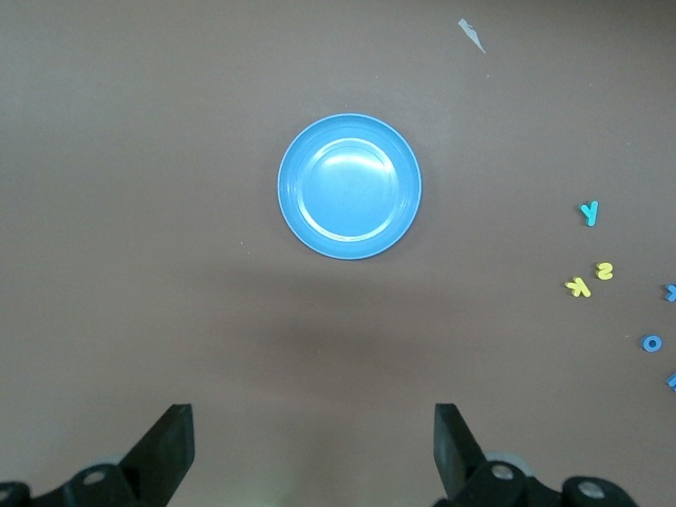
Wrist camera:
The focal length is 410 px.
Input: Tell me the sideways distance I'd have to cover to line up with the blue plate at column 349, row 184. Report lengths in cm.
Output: Something like 2.1 centimetres to the right.
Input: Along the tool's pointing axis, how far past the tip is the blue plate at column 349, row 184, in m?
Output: That'd be 0.421 metres.
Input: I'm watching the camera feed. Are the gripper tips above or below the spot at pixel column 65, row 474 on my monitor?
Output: In the photo, the gripper tips are above the spot at pixel column 65, row 474.
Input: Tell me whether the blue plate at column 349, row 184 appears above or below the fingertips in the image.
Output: In the image, the blue plate at column 349, row 184 is above the fingertips.
